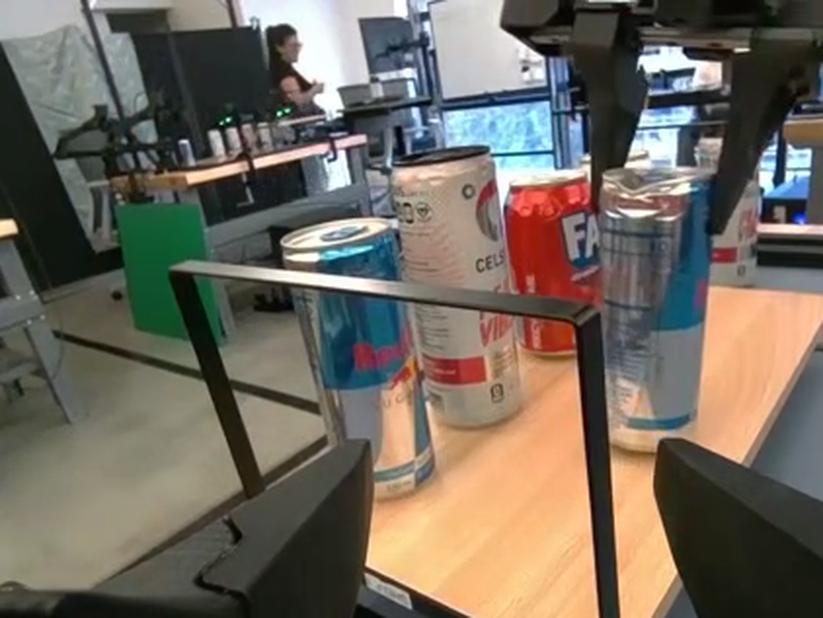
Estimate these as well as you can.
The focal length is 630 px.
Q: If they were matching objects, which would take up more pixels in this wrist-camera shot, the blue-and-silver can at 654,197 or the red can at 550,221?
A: The blue-and-silver can.
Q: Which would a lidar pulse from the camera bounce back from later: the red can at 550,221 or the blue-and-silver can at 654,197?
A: The red can.
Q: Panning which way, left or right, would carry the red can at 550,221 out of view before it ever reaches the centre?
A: Left.
